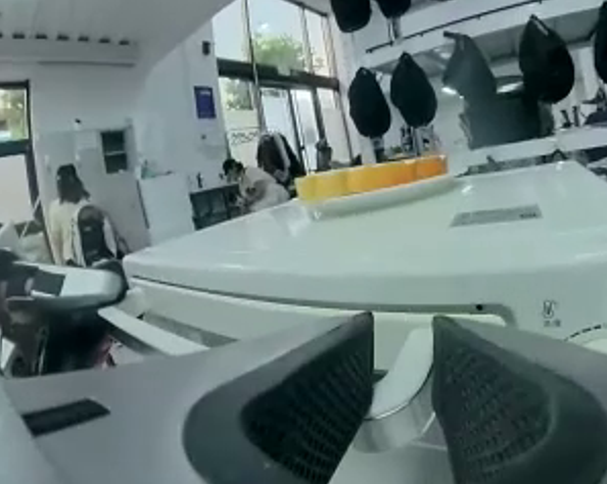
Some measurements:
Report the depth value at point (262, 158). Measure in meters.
Close to 4.850 m.

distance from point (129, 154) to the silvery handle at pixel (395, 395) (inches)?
~146.3 in

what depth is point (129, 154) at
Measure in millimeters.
The depth is 3180 mm.

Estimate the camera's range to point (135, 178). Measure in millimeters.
3239 mm or so.

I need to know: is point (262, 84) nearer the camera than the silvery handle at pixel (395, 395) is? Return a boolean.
False

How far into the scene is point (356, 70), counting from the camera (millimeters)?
I'd estimate 1015 mm.

